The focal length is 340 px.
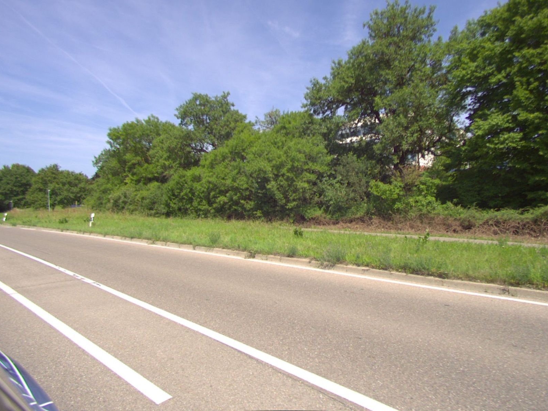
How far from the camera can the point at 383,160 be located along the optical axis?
19.5 meters

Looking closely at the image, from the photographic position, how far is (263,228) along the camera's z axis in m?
15.7

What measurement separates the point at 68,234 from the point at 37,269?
46.6 ft

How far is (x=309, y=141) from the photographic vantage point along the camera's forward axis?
17513mm

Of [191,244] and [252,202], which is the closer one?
[191,244]

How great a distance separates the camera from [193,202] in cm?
2488

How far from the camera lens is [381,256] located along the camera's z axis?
24.5 ft

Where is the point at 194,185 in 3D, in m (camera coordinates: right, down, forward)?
(-5.55, -1.35, 24.28)

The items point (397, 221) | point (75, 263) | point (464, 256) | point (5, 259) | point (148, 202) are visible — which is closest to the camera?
point (464, 256)

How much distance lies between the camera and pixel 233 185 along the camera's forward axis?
67.0 feet

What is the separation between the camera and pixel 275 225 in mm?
15051

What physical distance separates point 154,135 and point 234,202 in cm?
2451

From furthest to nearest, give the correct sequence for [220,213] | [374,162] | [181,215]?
[181,215]
[220,213]
[374,162]

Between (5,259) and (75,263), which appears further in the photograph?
(5,259)

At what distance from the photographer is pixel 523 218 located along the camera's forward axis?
10882mm

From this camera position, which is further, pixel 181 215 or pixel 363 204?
pixel 181 215

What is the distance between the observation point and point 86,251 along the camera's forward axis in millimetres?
12109

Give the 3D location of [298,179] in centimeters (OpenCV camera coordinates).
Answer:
(123, -121, 1665)

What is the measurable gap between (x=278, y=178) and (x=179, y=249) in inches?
275

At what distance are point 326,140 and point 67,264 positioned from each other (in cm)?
1519

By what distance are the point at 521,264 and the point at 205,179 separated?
19135 millimetres

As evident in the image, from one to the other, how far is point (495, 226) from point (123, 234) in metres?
15.2

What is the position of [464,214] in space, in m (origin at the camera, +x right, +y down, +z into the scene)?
(7.03, 0.33, 12.29)
